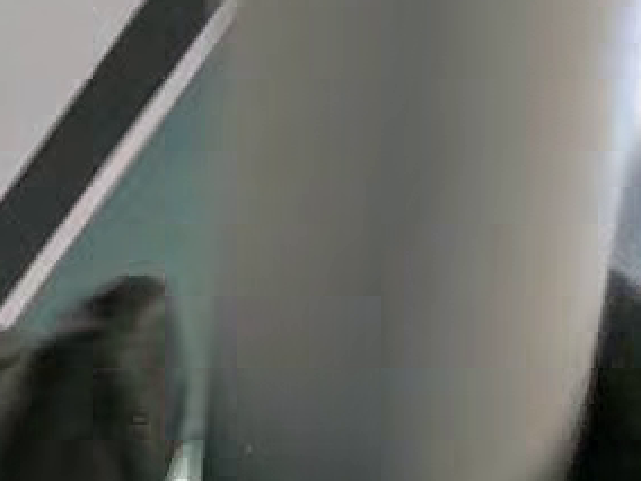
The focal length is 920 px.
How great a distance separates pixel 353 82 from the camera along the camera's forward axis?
0.064 meters

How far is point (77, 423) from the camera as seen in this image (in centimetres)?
6.8

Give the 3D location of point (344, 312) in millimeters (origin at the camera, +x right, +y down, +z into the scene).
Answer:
(2, 5, 67)

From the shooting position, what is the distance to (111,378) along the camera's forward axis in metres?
0.074

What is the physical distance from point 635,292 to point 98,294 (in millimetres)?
49

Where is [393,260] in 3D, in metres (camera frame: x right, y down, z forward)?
(0.005, 0.001, 0.065)

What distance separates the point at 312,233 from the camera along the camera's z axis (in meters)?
0.067

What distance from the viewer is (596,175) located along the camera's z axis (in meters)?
0.068

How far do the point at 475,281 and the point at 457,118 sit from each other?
0.037ft

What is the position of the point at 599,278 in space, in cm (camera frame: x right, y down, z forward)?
(2.1, 0.3, 7.1)

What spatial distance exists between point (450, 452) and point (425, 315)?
11mm

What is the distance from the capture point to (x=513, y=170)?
0.064m

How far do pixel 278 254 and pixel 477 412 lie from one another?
1.8cm

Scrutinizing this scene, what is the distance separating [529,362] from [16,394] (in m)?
0.039

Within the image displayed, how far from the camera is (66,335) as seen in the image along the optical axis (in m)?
0.078

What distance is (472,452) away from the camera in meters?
0.068

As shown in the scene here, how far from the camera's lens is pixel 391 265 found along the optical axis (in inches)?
2.56
